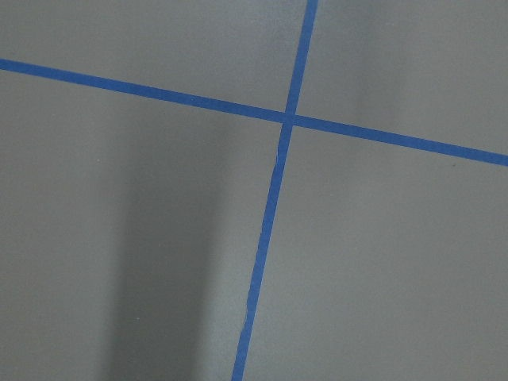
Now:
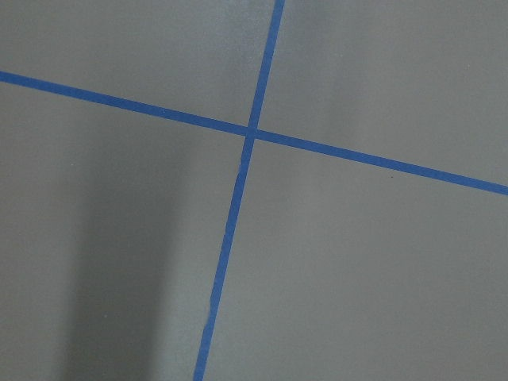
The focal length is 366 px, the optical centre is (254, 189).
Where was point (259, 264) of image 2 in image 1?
[300, 265]
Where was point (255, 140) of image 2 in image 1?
[294, 127]
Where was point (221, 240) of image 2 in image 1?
[257, 238]
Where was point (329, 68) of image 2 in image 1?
[378, 41]
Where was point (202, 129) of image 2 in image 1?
[234, 117]
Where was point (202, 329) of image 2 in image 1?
[239, 333]
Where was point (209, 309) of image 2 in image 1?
[246, 312]
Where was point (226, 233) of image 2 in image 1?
[263, 231]
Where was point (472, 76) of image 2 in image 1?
out of view
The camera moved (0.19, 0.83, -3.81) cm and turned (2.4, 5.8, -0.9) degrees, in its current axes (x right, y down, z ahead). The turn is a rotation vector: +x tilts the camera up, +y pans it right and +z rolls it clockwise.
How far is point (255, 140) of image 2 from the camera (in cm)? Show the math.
In image 1: (294, 127)
Lens distortion: small
With the camera's turn undone = (294, 127) rotated by (-2.4, -5.8, 0.9) degrees = (257, 143)
Shift in y = 143 - 140 = 3 px, too small to triangulate
Depth ≈ 40.0 cm
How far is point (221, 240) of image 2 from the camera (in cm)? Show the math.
In image 1: (257, 238)
Lens distortion: small
With the camera's turn undone = (257, 238) rotated by (-2.4, -5.8, 0.9) degrees = (219, 254)
Shift in y = 254 - 240 = 14 px
Pixels from centre = 254 - 189 = 65 px
Depth = (focal length * move down - pixels from centre * move ahead) / shift = (366 * 0.83 - 65 * (-3.81)) / 14 = (303.78 - (-247.65)) / 14 = 551.43 / 14 = 39.4 cm
